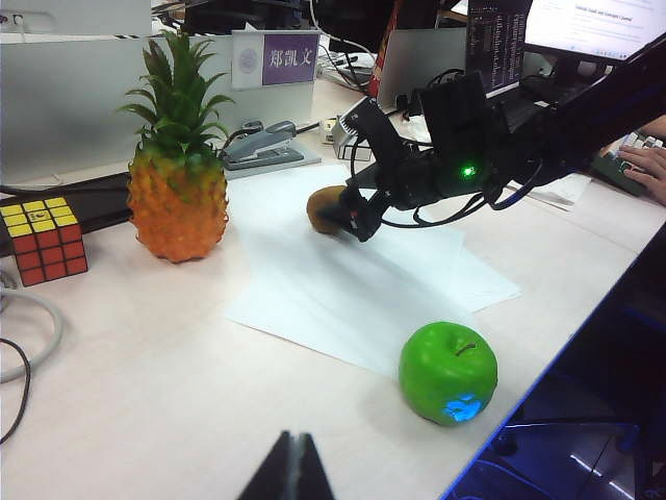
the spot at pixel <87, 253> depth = 0.507 meters
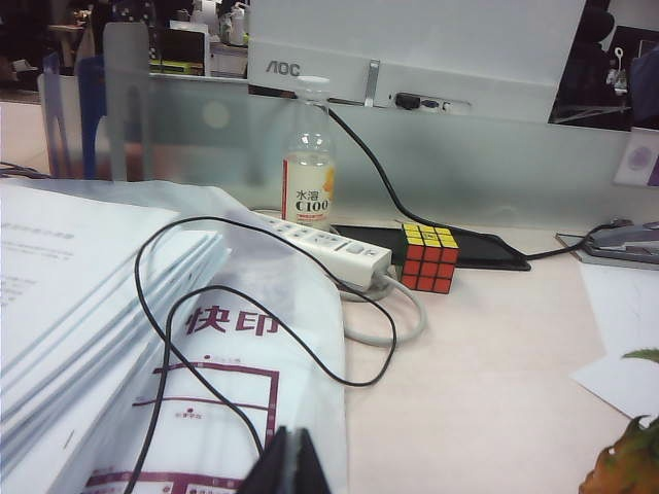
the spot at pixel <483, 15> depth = 0.745 meters
